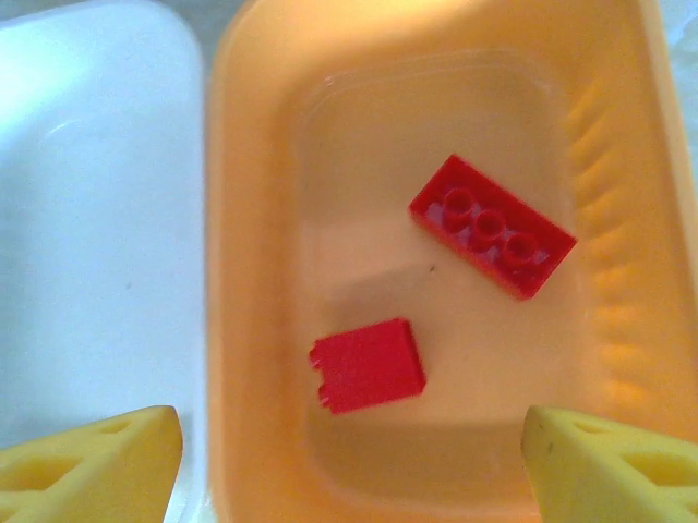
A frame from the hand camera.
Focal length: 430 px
In the wrist view, how should the gripper be shifted to sit in line with the red lego at (473, 215)?
0.055 m right; 0.011 m up.

Am I to the right of the white tray at (103, 331), meaning I should slide left?
Yes.

image from the wrist: is it up or down to get on the orange container at (343, 100)
Up.

